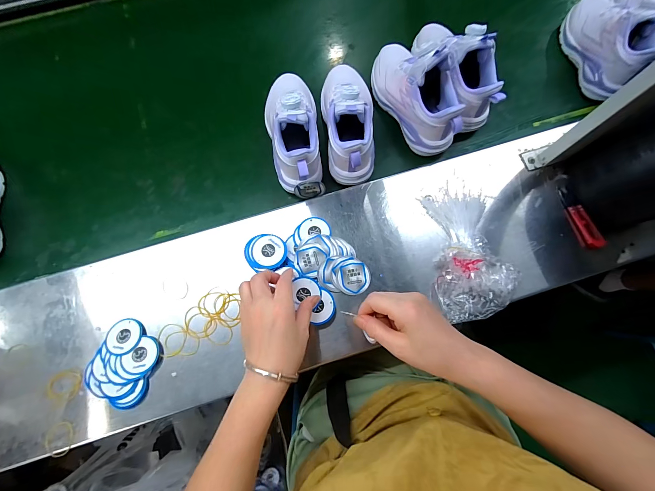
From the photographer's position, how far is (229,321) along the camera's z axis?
0.40m

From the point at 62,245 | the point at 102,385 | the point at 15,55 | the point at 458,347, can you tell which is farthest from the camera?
the point at 15,55

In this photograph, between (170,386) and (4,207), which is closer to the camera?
(170,386)

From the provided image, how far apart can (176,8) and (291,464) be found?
0.88 metres

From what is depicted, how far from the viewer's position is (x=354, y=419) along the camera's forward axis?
0.38 metres

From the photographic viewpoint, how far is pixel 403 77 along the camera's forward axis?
1.474 feet

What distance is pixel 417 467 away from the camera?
0.794 ft

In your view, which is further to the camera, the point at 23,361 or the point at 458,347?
the point at 23,361

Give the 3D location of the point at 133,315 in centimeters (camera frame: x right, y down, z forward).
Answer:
(-27.8, 10.0, 41.0)

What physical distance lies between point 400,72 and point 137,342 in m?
0.56

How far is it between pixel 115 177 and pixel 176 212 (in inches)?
5.03

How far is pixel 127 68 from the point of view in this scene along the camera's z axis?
1.844ft

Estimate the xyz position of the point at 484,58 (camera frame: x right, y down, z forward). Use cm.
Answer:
(24.7, -29.4, 45.0)

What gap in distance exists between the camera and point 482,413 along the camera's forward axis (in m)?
0.38

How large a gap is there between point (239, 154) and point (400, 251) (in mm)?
320

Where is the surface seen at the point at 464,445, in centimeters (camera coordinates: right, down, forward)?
(13.0, 19.0, 27.2)

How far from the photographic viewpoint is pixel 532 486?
226mm

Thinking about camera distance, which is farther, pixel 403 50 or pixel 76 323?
pixel 403 50

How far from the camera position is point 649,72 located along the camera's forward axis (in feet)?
1.00

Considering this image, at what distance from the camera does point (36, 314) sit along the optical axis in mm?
415

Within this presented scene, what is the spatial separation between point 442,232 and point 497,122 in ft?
0.83

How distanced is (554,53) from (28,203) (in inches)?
39.75

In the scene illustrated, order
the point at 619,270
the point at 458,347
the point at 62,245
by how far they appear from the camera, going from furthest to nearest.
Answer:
the point at 619,270 > the point at 62,245 > the point at 458,347
